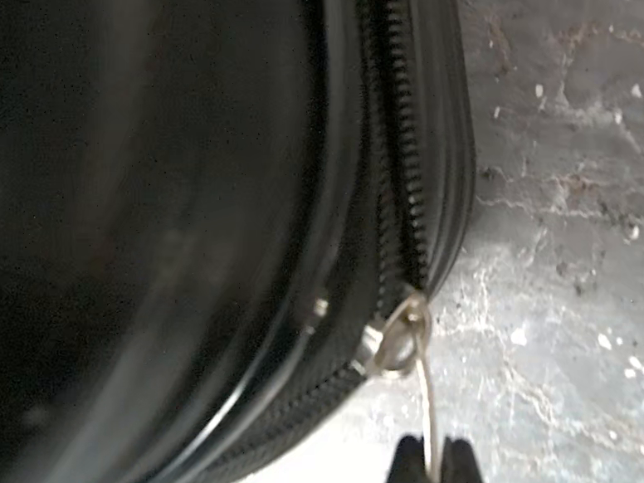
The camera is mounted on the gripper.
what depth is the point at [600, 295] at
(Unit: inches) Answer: about 6.5 in
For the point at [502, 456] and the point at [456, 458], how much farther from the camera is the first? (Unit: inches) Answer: about 3.5 in
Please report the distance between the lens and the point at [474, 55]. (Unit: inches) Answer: about 7.1 in
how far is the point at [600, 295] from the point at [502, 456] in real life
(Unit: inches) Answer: about 2.2 in
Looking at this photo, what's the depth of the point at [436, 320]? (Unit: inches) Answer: about 7.4 in
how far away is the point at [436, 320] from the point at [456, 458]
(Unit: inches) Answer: about 3.9 in
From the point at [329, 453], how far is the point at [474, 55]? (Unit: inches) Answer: about 5.3 in
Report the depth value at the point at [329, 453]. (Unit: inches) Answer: about 8.1 in
